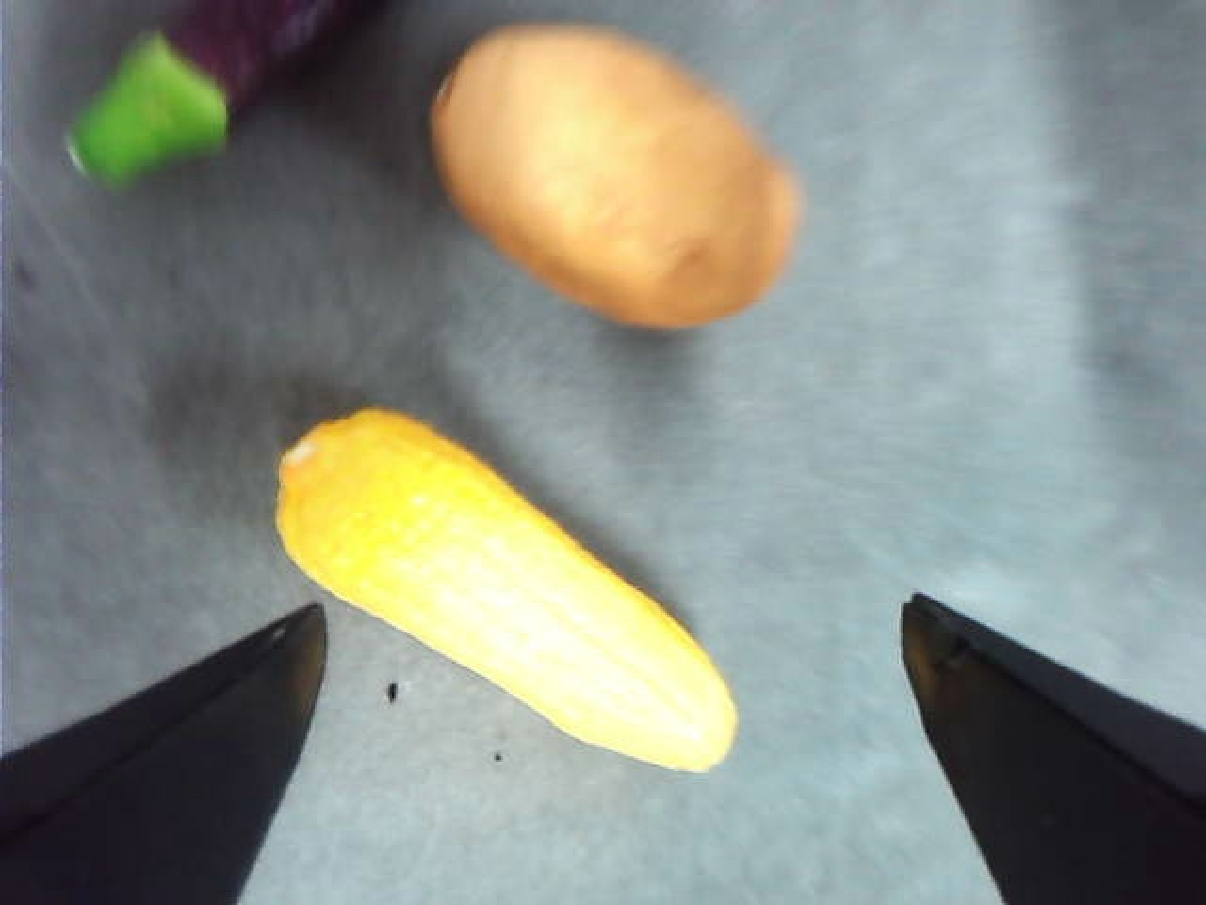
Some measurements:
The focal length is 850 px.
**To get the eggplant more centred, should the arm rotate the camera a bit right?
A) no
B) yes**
A

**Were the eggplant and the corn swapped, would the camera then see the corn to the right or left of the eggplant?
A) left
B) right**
A

